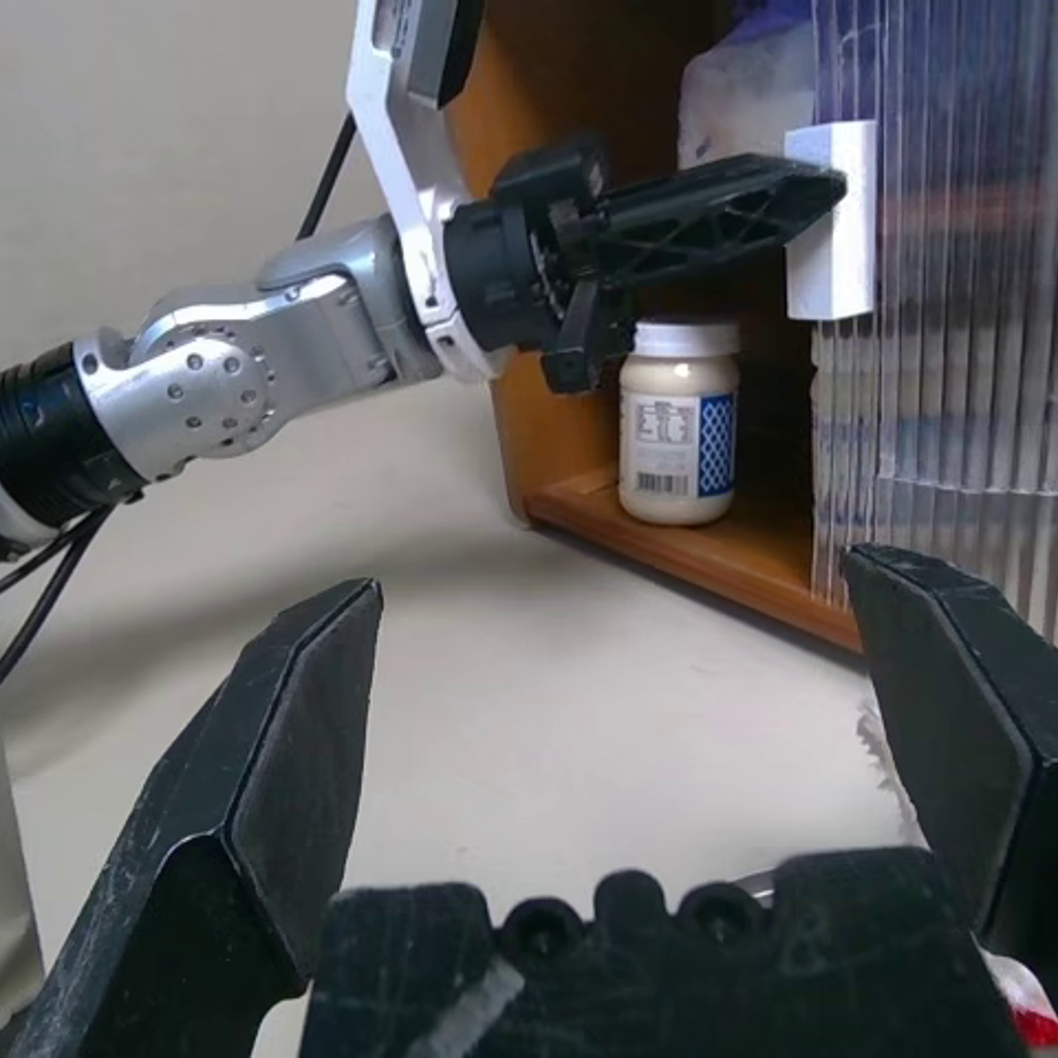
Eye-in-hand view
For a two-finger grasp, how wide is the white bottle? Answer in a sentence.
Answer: The physical width of the white bottle comes out to 5.0 cm.
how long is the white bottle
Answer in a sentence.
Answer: The true length of the white bottle, not its pixel size, is 8.8 cm.
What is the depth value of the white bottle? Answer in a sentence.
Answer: The white bottle is at a depth of 37.7 cm.
